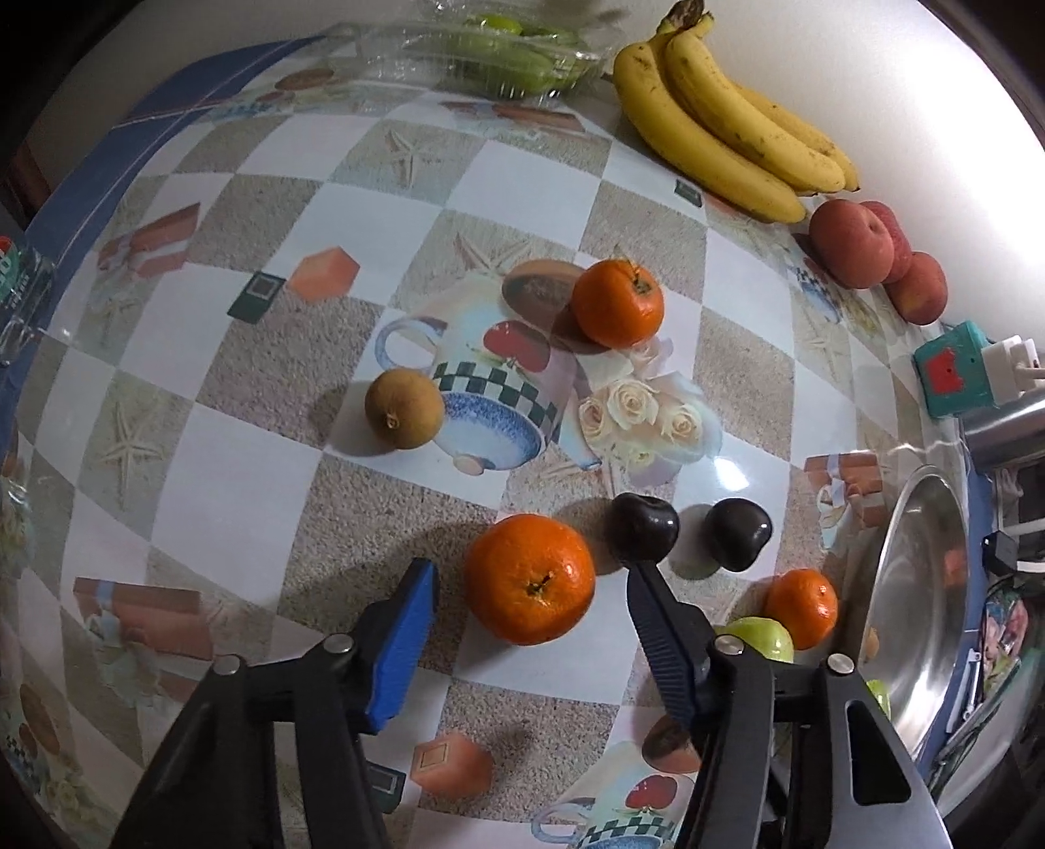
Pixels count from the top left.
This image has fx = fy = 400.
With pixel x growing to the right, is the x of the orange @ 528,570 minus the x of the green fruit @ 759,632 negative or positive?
Negative.
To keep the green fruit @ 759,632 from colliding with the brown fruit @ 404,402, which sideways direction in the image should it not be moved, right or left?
Left.
